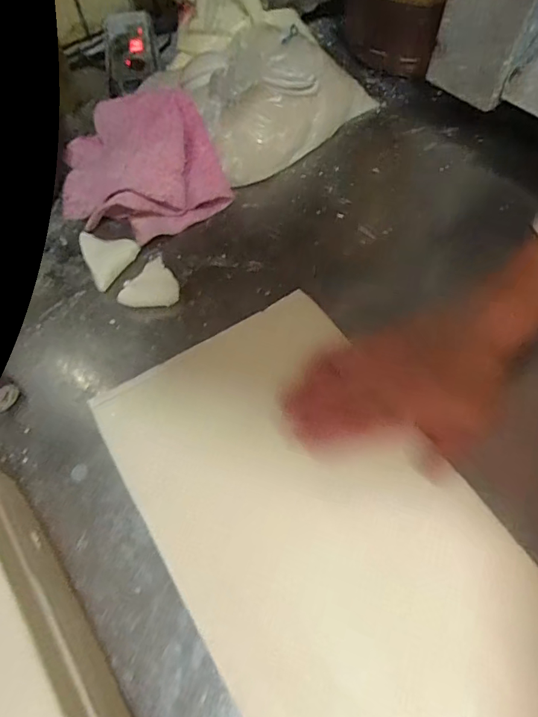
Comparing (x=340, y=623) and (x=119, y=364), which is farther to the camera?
(x=119, y=364)

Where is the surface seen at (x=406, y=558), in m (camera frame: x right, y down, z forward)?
(0.088, 0.128, 0.293)

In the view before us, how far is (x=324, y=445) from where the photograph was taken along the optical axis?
0.315 m

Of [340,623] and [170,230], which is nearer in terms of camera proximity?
[340,623]

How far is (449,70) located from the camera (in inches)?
18.37

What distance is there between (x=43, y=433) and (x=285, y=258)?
0.819 ft

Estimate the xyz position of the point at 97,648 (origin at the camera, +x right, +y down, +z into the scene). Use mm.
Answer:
(-106, 179, 284)

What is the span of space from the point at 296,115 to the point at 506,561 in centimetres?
42.3

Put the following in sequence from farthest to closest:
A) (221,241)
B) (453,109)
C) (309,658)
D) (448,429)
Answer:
(453,109) → (221,241) → (448,429) → (309,658)

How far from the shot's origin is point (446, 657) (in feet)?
0.876

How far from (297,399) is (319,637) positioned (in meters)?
0.148

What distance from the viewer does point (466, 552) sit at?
28.8cm

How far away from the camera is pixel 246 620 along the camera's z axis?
10.93 inches

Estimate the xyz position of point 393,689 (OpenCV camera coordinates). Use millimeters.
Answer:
(70, 188, 260)

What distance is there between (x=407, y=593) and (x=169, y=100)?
1.460 feet

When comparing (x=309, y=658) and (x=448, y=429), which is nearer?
(x=309, y=658)

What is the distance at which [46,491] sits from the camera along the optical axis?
0.332m

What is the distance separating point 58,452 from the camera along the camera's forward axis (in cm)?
34.6

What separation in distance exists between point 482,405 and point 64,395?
1.028ft

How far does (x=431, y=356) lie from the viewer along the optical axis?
0.314 meters

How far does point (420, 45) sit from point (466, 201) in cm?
18.9

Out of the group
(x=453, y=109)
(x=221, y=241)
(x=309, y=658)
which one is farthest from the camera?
(x=453, y=109)

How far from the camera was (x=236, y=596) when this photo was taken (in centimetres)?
28.4
